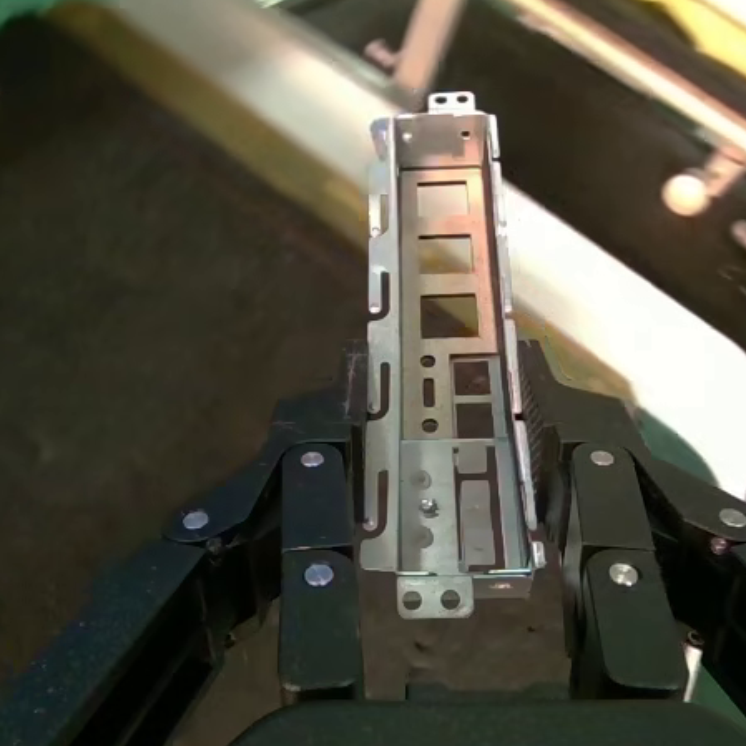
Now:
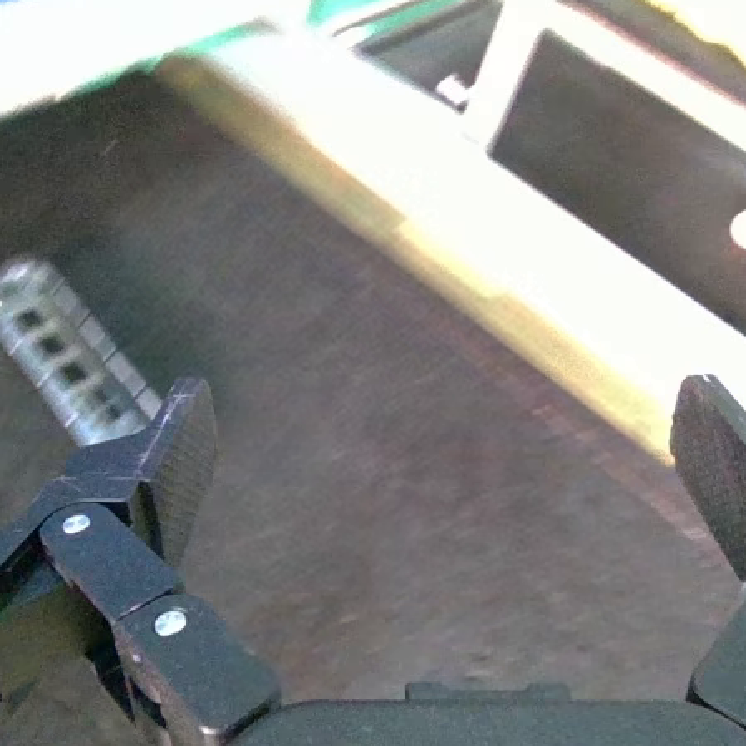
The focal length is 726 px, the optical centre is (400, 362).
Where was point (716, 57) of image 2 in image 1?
[648, 16]
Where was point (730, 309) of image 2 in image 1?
[660, 275]
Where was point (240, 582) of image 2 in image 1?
hidden
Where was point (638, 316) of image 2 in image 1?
[576, 280]
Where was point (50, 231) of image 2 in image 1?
out of view
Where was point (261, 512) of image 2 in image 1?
hidden
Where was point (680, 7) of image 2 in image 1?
out of view
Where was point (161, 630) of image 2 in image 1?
on the gripper
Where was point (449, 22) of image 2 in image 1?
out of view
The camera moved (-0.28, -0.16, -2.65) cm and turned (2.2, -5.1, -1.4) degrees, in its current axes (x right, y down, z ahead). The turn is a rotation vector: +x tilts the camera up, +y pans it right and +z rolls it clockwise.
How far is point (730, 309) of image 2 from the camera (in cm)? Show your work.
In image 1: (660, 275)
Lens distortion: small
Without the rotation = (660, 275) rotated by (-2.2, 5.1, 1.4) degrees = (736, 308)
Disparity in x = 736 - 730 = 6 px, too small to triangulate
Depth ~ 119.8 cm
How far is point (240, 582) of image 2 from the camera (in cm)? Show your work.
In image 1: hidden, so can't triangulate
Depth ~ 31.9 cm
